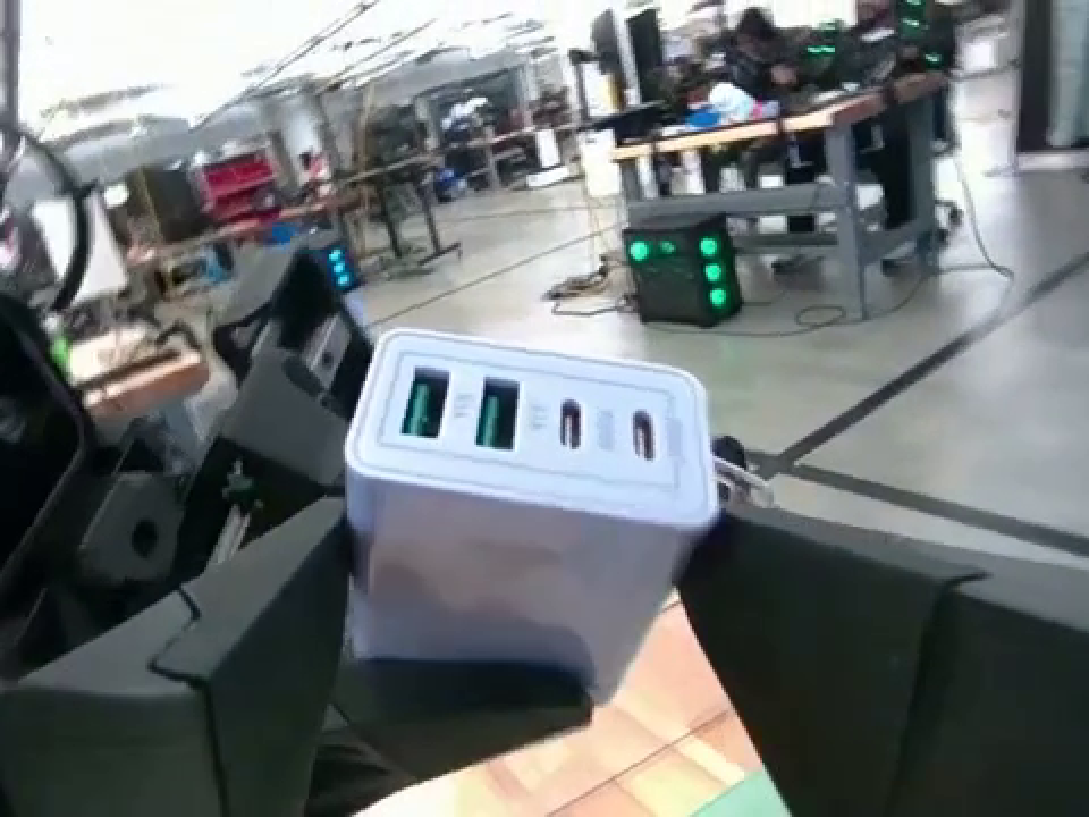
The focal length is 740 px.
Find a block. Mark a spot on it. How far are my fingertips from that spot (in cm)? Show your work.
Where the fingertips would meet: pixel (524, 533), depth ≈ 10.9 cm
Block: pixel (520, 534), depth ≈ 9.1 cm
Forward = object depth − fingertip depth = 9.1 − 10.9 = -1.8 cm
Right of the fingertips ≈ -0.2 cm
Down from the fingertips ≈ -0.3 cm
Straight-line distance = √(forward² + right² + down²) = √((-1.8)² + (-0.2)² + (-0.3)²) = 1.8 cm
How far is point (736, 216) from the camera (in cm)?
339.7
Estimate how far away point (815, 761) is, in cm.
7.3
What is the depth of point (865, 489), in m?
1.98
